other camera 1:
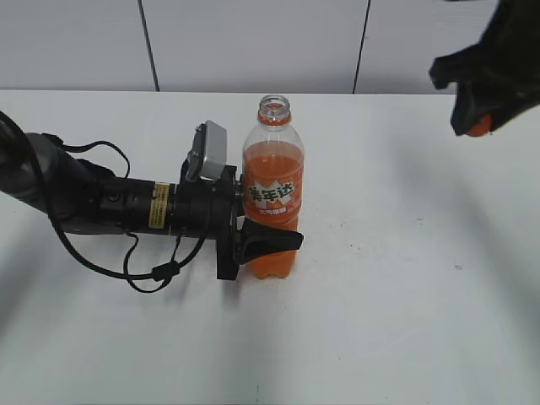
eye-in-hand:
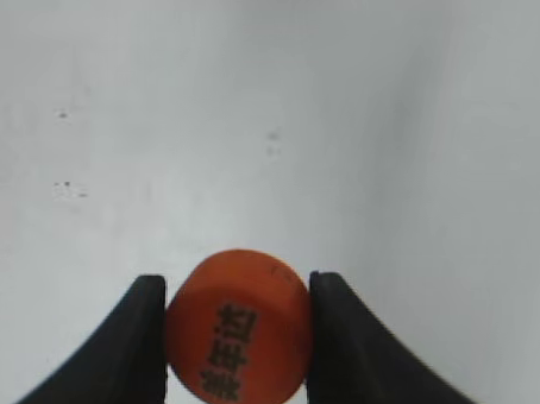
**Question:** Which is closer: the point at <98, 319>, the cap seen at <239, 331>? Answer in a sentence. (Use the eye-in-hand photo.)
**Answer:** Between the point at <98, 319> and the cap seen at <239, 331>, the one that comes first in depth is the cap seen at <239, 331>.

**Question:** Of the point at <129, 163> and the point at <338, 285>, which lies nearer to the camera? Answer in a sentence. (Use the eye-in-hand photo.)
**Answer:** In the comparison between the point at <129, 163> and the point at <338, 285>, the closer to the camera is the point at <338, 285>.

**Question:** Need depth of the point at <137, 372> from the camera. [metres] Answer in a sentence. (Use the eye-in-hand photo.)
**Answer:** The range from the camera to the point at <137, 372> is 0.087 meters.

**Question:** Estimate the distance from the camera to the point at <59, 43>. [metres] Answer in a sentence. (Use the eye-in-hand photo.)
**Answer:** The z-distance from the camera to the point at <59, 43> is 0.287 meters.

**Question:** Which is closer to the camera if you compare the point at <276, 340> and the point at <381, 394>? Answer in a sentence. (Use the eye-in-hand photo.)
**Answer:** Of the point at <276, 340> and the point at <381, 394>, the shallower in depth is the point at <381, 394>.

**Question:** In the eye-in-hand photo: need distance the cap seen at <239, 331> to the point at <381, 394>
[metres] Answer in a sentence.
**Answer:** The segment joining the cap seen at <239, 331> and the point at <381, 394> has a length of 0.039 meters.

